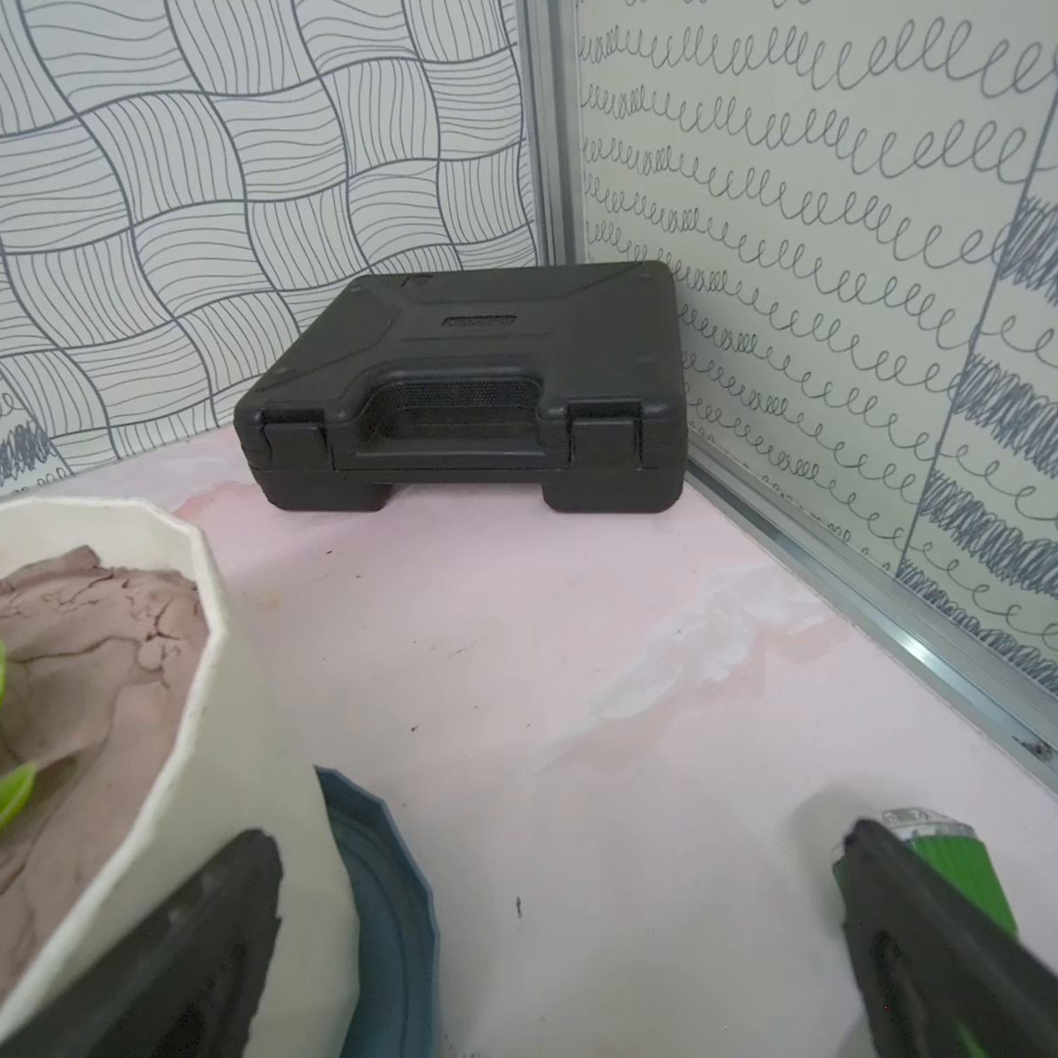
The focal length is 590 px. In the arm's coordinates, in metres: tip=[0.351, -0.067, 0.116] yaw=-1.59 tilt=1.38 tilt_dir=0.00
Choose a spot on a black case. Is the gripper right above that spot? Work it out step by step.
Black case: at (474, 384)
Where the gripper would land: (593, 1048)
Gap right in the image ≈ -0.047 m
Gap up in the image ≈ 0.241 m
Image right, in the arm's axes = (cos(yaw), sin(yaw)) = (cos(-1.59), sin(-1.59)) = (-0.019, -1.000)
Image up, in the arm's axes = (-sin(yaw), cos(yaw)) = (1.000, -0.019)
Move = gap right × image right + gap up × image up = -0.047 × (-0.019, -1.000) + 0.241 × (1.000, -0.019) = (0.242, 0.042) m
New position = tip + move = (0.351, -0.067) + (0.242, 0.042) = (0.593, -0.025) m
Length of the move = √(0.242² + 0.042²) = 0.246 m
Lined up (within 0.02 m)? 0.246 ≥ 0.02, so no
